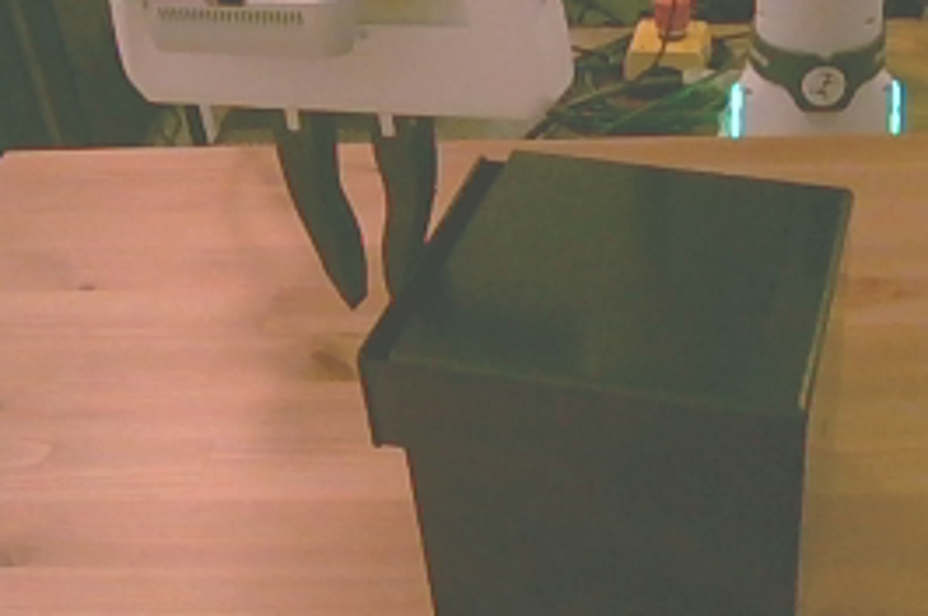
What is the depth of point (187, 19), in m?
0.573
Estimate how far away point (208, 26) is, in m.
0.571
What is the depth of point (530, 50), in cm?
52.6
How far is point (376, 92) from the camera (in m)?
0.557
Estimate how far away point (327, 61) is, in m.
0.558
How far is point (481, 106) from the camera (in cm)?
54.4
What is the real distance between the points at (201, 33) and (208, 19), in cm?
0.8
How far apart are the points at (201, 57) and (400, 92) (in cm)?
9.4
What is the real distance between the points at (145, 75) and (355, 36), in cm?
10.8
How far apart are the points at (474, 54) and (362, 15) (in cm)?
5.0
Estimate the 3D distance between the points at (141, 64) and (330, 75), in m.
0.093
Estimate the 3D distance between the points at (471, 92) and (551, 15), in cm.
4.4
